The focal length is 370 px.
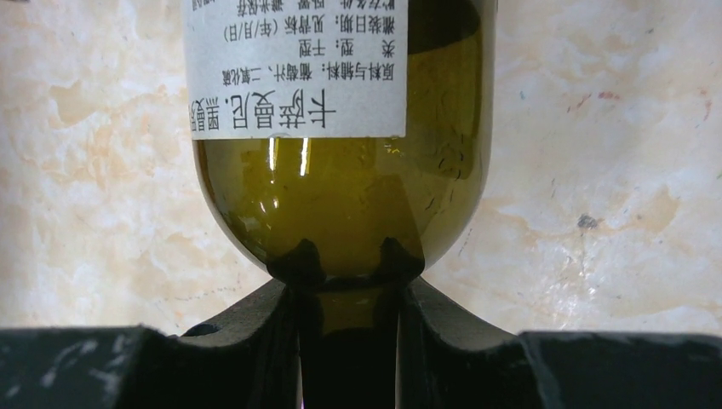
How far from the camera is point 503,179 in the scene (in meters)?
0.177

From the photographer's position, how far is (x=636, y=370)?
0.033 meters

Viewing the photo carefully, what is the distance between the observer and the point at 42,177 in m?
0.269

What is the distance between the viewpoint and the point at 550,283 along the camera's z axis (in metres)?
0.177

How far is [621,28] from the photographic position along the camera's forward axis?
0.156 m

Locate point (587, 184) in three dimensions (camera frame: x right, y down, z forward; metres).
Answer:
(0.104, -0.010, 0.167)

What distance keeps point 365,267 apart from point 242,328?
30 millimetres

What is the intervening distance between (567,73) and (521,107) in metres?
0.023

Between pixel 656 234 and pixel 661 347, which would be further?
pixel 656 234

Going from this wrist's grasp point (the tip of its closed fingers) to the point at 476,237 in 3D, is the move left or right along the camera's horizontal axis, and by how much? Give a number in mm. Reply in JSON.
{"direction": "right", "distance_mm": 62}

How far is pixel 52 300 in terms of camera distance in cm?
28.3

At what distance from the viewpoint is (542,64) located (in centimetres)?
16.6

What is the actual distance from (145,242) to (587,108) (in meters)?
0.271

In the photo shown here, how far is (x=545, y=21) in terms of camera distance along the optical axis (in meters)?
0.163

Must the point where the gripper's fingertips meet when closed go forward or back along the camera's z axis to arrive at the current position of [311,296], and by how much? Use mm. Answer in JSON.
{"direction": "back", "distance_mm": 53}

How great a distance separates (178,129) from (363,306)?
0.637 ft

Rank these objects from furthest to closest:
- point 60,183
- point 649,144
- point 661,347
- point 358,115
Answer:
1. point 60,183
2. point 649,144
3. point 358,115
4. point 661,347

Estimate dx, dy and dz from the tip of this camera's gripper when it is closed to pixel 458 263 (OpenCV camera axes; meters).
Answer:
(0.054, 0.009, 0.040)

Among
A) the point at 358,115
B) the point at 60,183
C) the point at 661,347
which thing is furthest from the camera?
the point at 60,183

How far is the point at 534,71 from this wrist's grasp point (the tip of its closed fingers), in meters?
0.119

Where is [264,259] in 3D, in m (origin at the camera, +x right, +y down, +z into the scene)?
(-0.024, 0.013, 0.092)

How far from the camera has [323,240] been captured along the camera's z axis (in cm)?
8.4

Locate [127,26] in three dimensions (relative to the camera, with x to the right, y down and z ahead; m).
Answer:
(-0.148, -0.114, 0.230)

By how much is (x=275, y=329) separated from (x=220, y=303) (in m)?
0.182

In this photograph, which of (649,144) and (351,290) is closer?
(351,290)

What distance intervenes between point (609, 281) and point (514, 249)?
44 mm

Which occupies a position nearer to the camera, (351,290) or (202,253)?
(351,290)
